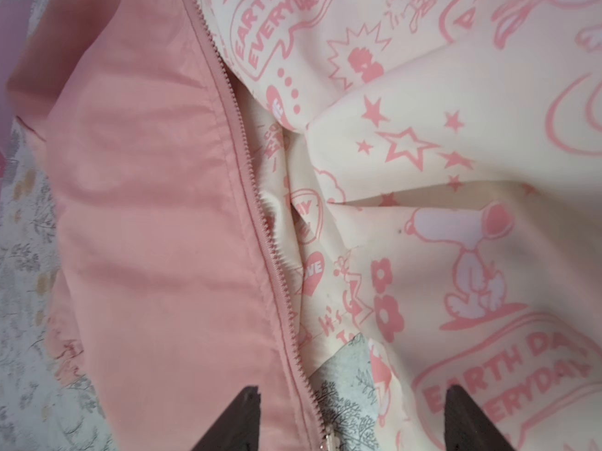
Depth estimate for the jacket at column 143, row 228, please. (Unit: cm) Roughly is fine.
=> approximately 26 centimeters
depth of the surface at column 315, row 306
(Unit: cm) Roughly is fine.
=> approximately 21 centimeters
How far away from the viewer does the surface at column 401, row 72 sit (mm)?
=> approximately 118 millimeters
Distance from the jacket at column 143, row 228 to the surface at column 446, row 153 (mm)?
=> approximately 225 millimeters
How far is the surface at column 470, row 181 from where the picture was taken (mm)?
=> approximately 120 millimeters
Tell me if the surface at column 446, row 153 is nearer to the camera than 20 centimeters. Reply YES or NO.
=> YES
